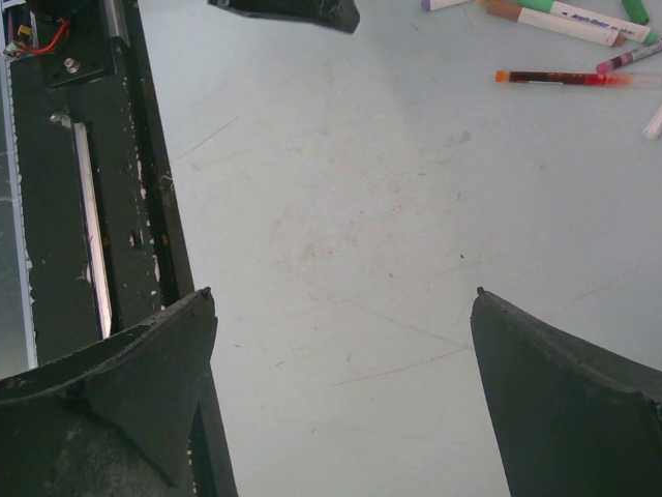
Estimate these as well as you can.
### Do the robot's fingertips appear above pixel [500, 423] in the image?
Yes.

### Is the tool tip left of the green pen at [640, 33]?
yes

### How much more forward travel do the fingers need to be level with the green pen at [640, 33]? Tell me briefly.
12 in.

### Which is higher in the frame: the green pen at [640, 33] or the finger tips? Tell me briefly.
In the frame, the green pen at [640, 33] appears higher than the finger tips.

